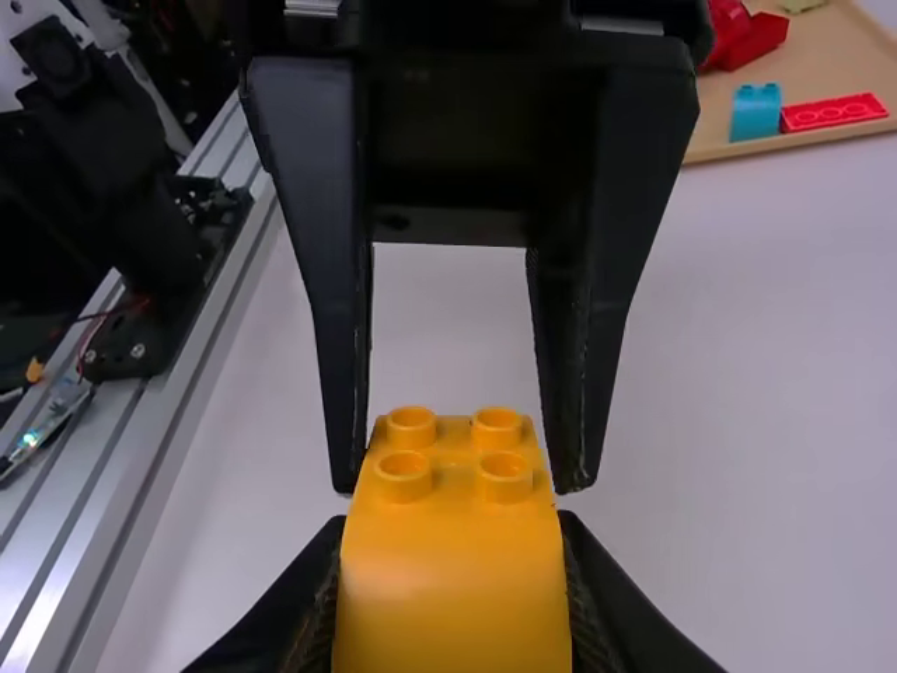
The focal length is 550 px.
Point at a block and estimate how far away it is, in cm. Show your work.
Pixel: (758, 104)
Endpoints: (756, 87), (756, 138)
Span in the image = 138 - 87 = 51 px
Physical span ≈ 3.8 cm
Depth = focal length * physical span / span in the image = 550 * 3.8 / 51 = 41.0 cm
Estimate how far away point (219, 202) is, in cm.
45.8
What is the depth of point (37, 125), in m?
0.285
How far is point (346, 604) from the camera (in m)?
0.073
